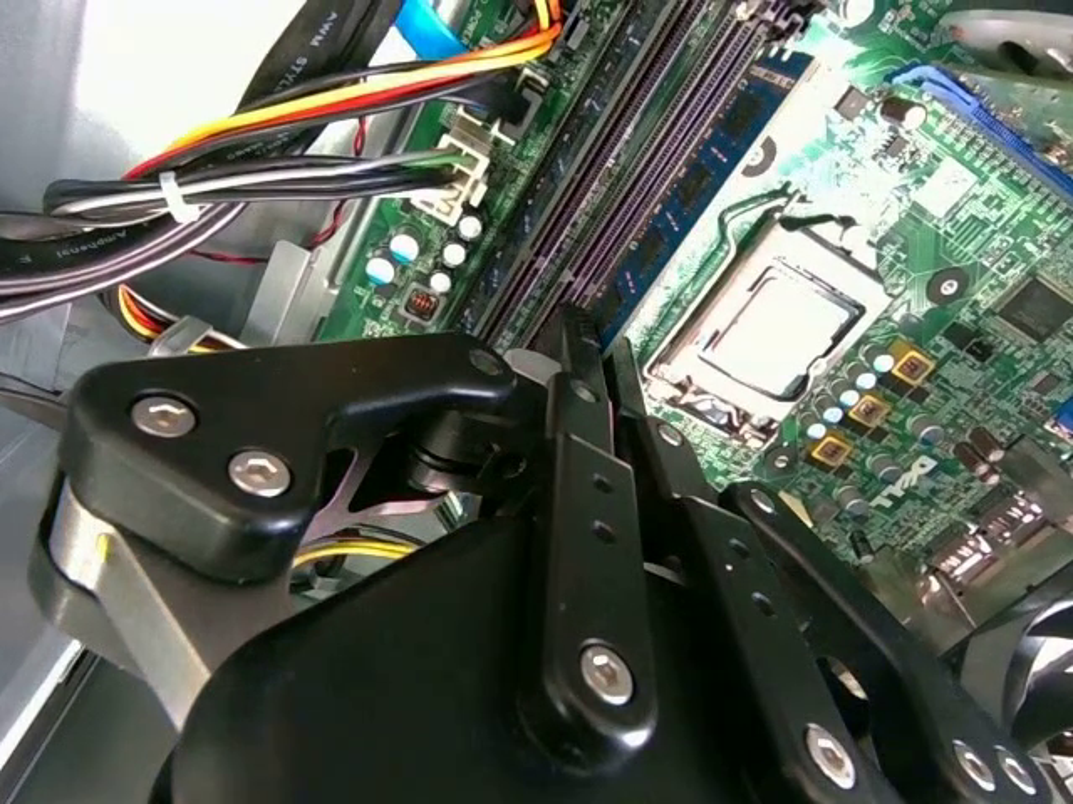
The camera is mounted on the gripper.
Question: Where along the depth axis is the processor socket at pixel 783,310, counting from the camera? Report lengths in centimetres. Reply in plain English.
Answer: Along the camera's viewing axis, the processor socket at pixel 783,310 is 19.2 centimetres out.

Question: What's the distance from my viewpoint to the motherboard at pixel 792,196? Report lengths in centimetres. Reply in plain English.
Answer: The distance between the lens and the motherboard at pixel 792,196 is 17.7 centimetres.

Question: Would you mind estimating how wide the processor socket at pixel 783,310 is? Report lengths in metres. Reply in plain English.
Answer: To fit around the processor socket at pixel 783,310, the fingers should spread 0.064 metres.

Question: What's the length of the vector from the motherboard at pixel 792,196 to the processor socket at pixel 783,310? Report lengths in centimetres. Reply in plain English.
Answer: Taking depth into account, the motherboard at pixel 792,196 and the processor socket at pixel 783,310 are 3.3 centimetres apart.

